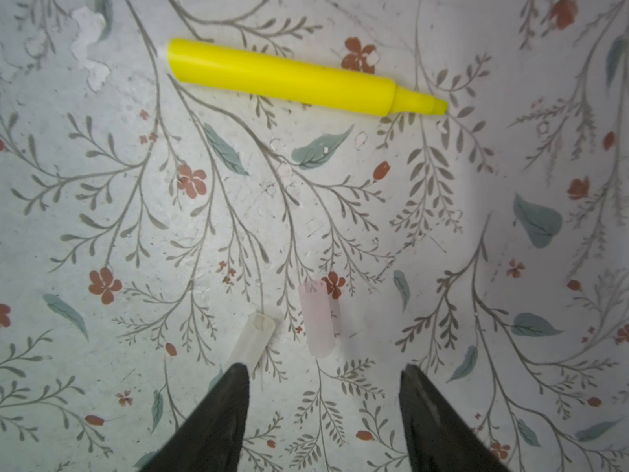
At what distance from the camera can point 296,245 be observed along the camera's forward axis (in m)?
0.14

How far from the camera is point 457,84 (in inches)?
4.72

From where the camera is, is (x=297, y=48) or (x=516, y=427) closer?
(x=297, y=48)

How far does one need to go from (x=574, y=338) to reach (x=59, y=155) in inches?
11.64

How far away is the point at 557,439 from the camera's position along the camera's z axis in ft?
0.57

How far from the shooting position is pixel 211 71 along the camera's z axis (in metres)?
0.11

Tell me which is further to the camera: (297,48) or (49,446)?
(49,446)

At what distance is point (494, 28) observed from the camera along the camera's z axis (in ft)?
0.37

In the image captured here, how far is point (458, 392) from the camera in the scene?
0.17 m

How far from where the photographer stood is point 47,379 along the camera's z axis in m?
0.16

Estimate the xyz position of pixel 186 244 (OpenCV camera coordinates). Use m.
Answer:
(-0.066, 0.004, 0.141)

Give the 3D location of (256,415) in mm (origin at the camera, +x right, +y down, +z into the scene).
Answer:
(-36, 105, 169)

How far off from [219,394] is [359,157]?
10.6 cm

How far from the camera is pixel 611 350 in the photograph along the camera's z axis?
157mm

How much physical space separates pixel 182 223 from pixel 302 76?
89 mm

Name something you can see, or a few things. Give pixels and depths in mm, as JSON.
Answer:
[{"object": "pink cap", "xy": [317, 318], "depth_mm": 146}]

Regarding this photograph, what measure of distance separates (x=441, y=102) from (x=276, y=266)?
10.9cm

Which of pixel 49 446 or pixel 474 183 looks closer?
pixel 474 183
